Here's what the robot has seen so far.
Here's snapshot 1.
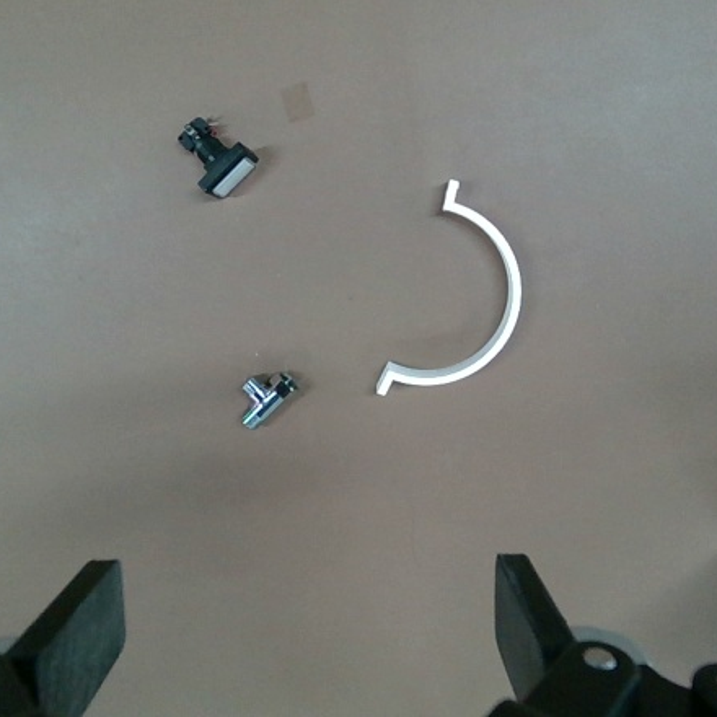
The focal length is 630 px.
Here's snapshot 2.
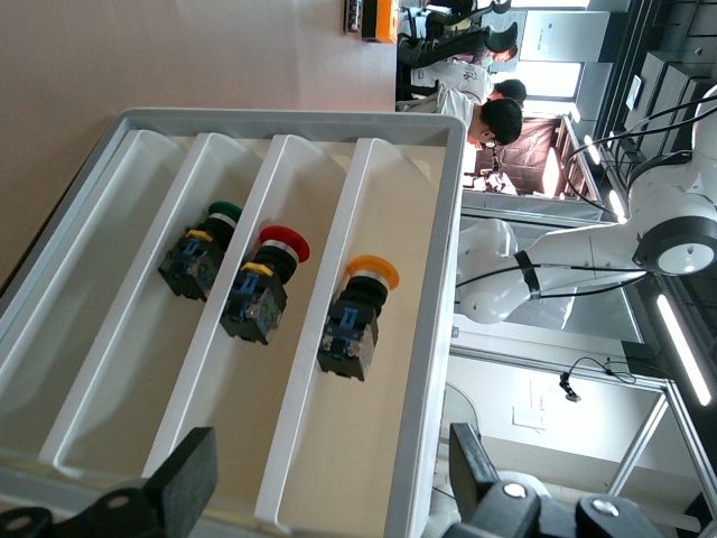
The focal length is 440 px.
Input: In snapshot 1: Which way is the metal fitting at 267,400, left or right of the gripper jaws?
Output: Left
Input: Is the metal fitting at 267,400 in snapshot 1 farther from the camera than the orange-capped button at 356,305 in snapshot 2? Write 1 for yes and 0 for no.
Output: 1
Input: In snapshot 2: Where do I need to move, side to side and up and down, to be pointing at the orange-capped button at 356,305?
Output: Right by 0.7 centimeters / up by 3.5 centimeters
